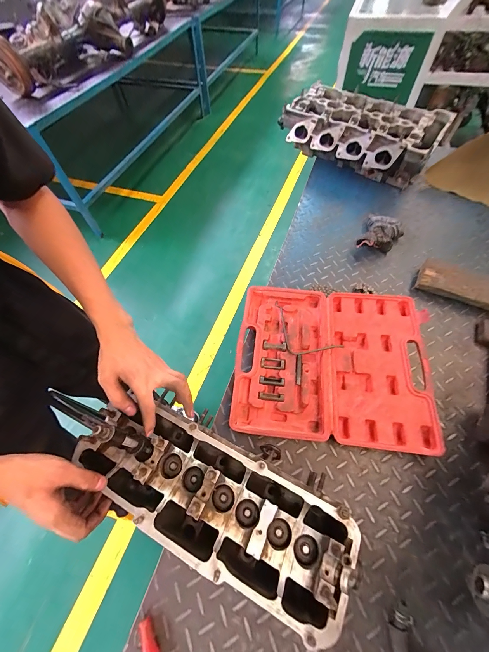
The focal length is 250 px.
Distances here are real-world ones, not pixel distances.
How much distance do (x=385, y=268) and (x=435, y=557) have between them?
0.606 meters

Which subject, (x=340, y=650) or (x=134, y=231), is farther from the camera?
(x=134, y=231)

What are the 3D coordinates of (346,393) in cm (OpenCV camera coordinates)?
(20.9, 13.8, 51.6)

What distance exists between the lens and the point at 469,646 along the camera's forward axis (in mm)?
354

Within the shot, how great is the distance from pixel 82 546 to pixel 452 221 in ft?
5.648

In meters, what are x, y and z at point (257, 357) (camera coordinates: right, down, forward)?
(0.028, 0.068, 0.551)

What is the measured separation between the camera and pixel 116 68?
176.3cm

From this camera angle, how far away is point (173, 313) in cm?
152.3

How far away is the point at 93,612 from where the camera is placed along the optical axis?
35.32 inches

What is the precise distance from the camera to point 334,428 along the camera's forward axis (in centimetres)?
48.0

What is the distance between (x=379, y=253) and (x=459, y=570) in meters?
0.669

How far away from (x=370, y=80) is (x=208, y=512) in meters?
1.935

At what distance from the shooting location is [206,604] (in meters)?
0.384

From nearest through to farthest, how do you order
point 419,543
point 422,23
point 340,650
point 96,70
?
point 340,650 < point 419,543 < point 422,23 < point 96,70

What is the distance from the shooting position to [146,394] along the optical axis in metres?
0.343

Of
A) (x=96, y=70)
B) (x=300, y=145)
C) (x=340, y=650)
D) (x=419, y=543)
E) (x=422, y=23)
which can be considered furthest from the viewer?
(x=96, y=70)

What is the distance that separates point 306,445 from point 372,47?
179.1 cm

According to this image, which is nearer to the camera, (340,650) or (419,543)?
(340,650)

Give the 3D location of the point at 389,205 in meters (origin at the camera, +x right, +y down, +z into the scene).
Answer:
(0.461, -0.381, 0.798)

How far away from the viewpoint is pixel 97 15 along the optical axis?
1.462 m

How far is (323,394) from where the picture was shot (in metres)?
0.513

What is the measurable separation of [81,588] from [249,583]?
1.084 meters

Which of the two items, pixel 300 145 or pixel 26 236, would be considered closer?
pixel 26 236
